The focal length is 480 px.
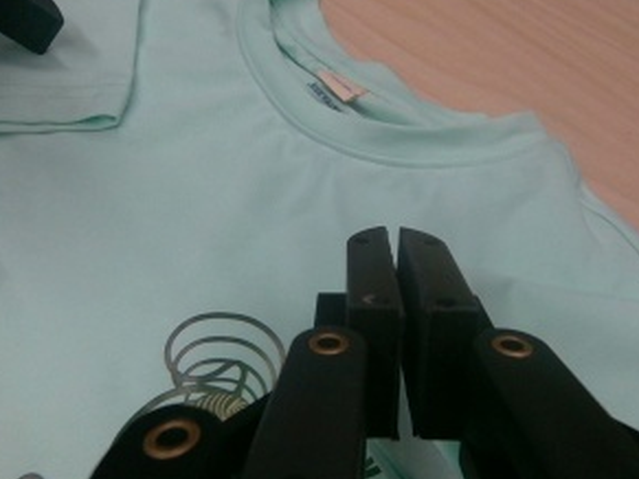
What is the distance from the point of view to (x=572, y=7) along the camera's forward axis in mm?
216

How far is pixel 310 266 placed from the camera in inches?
5.70

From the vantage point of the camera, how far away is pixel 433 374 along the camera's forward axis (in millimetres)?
71

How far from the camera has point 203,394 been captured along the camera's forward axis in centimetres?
12.6

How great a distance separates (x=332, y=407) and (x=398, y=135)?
0.12 meters

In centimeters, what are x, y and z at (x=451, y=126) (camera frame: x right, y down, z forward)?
(4.5, -3.9, 16.1)

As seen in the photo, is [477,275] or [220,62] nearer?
[477,275]

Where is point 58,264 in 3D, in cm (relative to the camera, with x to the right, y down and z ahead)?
(-7.7, 0.7, 14.4)

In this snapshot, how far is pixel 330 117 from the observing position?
17.1 centimetres

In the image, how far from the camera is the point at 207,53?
192 mm

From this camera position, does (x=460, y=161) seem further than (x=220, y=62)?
No

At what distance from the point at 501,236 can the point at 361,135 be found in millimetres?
59

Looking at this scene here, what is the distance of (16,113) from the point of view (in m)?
0.17

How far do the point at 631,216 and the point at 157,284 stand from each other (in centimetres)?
15.6

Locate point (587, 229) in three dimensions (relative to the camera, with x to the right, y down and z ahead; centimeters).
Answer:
(8.8, -0.3, 15.1)

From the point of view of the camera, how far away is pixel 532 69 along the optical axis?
7.59 inches

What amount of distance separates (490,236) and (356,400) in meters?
0.10

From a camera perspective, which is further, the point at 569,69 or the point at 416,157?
the point at 569,69

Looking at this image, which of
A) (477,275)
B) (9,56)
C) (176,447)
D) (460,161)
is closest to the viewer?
(176,447)

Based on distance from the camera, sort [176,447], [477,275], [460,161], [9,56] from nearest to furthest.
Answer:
[176,447]
[477,275]
[460,161]
[9,56]

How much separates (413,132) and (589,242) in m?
0.07

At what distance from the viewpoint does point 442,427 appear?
0.07 metres

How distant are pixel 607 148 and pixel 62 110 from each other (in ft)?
0.65
